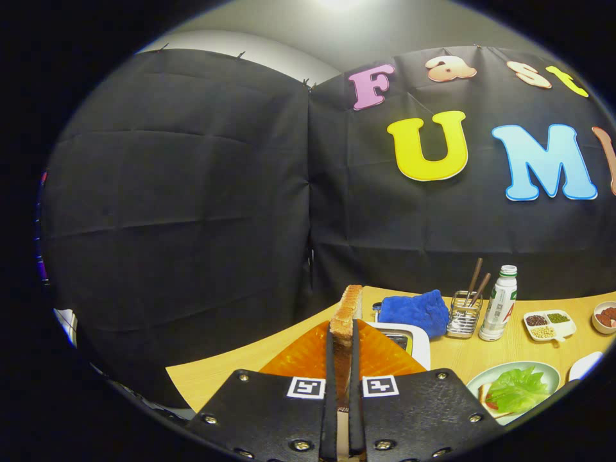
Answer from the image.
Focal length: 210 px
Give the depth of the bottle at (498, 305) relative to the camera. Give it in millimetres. 261
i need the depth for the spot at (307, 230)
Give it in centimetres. 99.5
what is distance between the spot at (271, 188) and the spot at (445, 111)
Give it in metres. 0.777
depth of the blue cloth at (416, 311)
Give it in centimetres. 39.2
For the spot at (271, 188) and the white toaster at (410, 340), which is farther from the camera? spot at (271, 188)
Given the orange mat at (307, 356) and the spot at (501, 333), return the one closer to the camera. orange mat at (307, 356)
